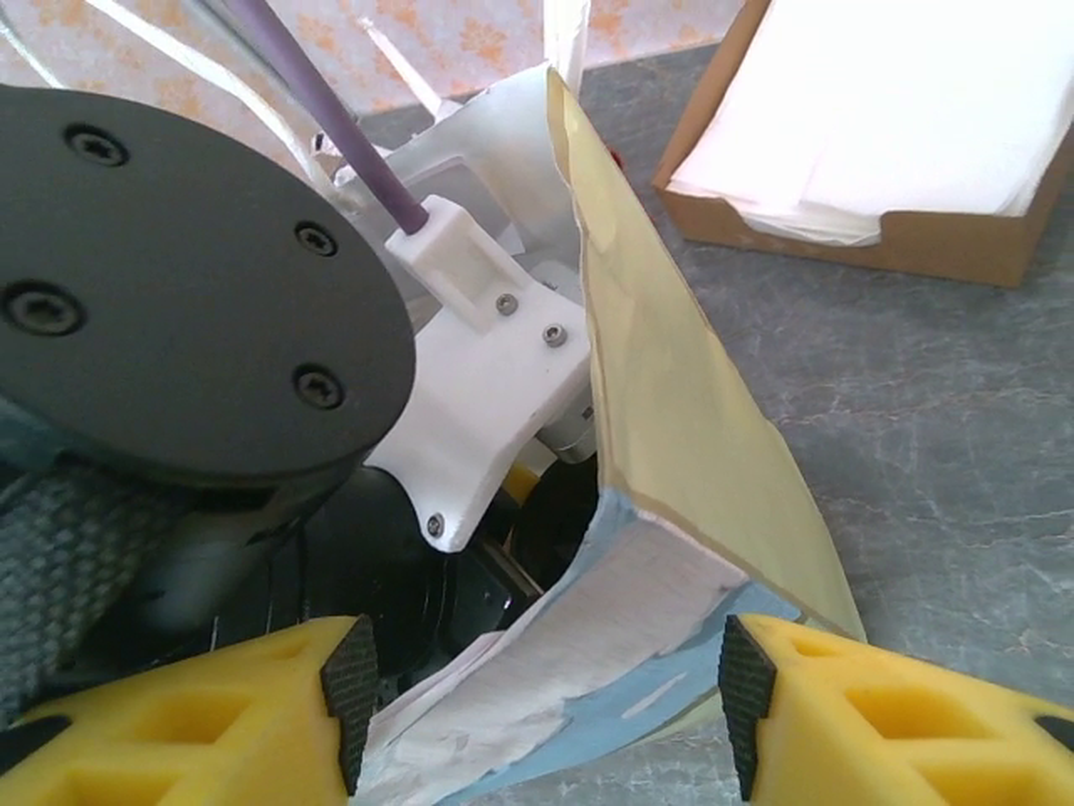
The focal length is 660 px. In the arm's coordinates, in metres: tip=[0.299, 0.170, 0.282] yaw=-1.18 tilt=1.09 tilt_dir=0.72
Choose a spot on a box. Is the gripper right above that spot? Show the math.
Box: at (990, 251)
Going straight down, the gripper lands at: (858, 740)
Offset right in the picture ≈ 0.114 m
Offset up in the picture ≈ 0.206 m
Picture right, in the arm's axes = (cos(yaw), sin(yaw)) = (cos(-1.18), sin(-1.18)) = (0.381, -0.925)
Picture up, in the arm's axes = (-sin(yaw), cos(yaw)) = (0.925, 0.381)
Move = offset right * picture right + offset up * picture up = 0.114 * (0.381, -0.925) + 0.206 * (0.925, 0.381) = (0.234, -0.027) m
Goal = tip + move = (0.299, 0.170) + (0.234, -0.027) = (0.533, 0.143) m
Distance to move = sqrt(0.234^2 + (-0.027)^2) = 0.236 m
Lined up (within 0.02 m)? 0.236 >= 0.02, so no
